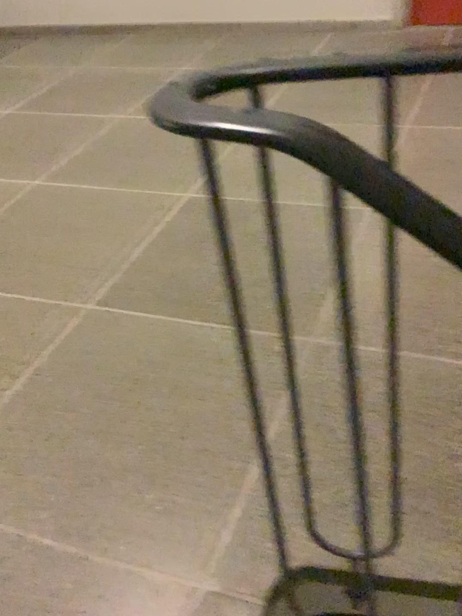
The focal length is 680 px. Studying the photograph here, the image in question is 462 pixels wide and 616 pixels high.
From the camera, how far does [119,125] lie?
123 inches

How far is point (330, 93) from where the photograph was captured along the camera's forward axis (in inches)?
120

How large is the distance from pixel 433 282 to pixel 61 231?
4.19ft

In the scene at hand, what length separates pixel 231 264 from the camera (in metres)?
1.81

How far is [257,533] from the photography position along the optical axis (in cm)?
131

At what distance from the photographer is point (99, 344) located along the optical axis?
6.05 ft

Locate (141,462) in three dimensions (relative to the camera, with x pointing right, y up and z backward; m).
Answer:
(-0.19, -0.33, -1.49)

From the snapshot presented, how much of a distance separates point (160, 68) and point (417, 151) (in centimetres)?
180

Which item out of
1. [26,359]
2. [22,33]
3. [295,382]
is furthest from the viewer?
[22,33]

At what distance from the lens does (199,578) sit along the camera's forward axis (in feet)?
4.15

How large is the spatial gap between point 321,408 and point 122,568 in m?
0.54

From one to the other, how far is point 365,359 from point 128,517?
65 cm

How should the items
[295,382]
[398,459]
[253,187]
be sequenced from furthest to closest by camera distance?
[253,187] → [295,382] → [398,459]

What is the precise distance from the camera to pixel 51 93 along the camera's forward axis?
11.9 feet

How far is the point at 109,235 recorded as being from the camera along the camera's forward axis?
2.31 meters

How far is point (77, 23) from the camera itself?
4.55 metres

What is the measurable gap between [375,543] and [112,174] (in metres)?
1.87

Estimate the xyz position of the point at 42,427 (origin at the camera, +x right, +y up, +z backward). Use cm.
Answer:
(-44, -28, -162)

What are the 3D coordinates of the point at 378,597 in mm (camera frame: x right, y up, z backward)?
(270, -527, -1266)

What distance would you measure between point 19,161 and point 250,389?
199cm

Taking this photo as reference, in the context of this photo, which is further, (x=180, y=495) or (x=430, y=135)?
(x=430, y=135)

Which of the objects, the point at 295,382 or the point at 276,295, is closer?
the point at 276,295

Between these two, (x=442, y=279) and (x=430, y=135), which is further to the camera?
(x=430, y=135)
